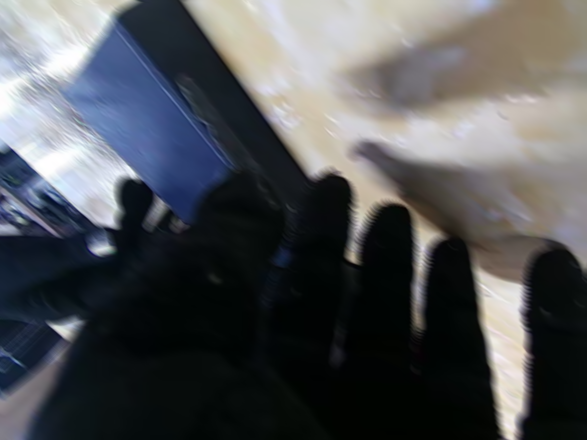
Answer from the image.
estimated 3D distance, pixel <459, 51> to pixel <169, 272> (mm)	83
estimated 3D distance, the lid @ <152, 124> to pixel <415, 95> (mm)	122
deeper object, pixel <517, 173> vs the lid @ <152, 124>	lid @ <152, 124>
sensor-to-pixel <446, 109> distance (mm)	112
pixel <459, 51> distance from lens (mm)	97
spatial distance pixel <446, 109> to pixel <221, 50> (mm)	94
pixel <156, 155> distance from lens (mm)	215
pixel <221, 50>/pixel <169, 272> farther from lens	pixel <221, 50>
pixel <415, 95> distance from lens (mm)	116
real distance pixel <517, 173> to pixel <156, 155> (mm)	168
